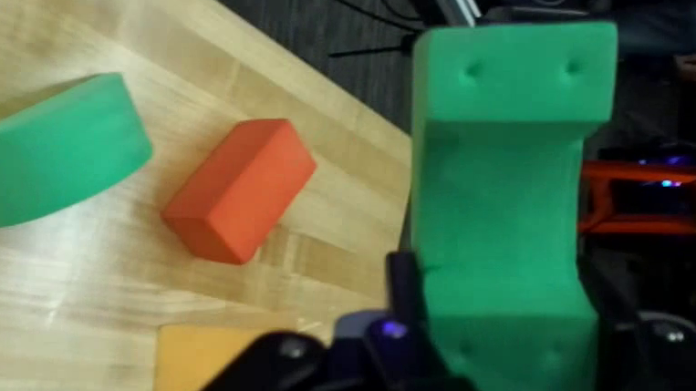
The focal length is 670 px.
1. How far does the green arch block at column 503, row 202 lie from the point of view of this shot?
About 15.2 centimeters
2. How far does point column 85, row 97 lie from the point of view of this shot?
About 27.6 centimeters
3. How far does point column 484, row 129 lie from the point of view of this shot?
About 14.3 centimeters
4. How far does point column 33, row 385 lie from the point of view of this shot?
About 29.7 centimeters
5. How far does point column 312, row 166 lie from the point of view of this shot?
About 37.8 centimeters
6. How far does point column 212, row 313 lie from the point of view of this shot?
About 37.2 centimeters
